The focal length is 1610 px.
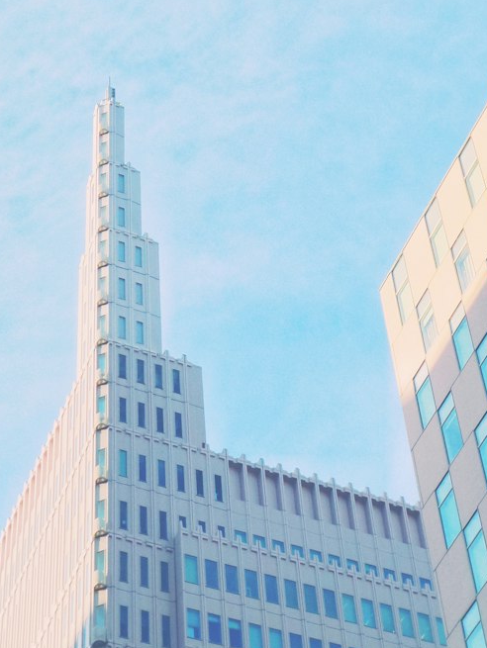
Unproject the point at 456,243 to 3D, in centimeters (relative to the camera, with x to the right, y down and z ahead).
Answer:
(845, -317, 6365)

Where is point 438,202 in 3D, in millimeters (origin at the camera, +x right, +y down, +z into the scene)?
(8032, -5017, 66291)

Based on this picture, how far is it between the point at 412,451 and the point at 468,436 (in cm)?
463

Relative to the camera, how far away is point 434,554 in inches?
2365

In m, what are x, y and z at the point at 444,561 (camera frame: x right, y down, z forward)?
(7.34, 8.63, 59.07)

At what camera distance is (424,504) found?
6156 cm

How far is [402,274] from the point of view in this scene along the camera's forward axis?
223ft

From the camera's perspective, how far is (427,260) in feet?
216

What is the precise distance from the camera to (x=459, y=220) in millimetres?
63881

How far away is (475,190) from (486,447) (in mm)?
11072

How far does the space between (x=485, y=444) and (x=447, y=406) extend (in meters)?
3.75

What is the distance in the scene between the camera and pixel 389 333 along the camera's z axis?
68.1m

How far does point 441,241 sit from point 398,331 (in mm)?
4546

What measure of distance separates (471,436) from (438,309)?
6817 mm

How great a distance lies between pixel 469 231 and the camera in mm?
62776

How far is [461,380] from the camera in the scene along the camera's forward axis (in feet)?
199

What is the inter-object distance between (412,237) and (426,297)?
11.9ft

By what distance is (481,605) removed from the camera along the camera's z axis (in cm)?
5579
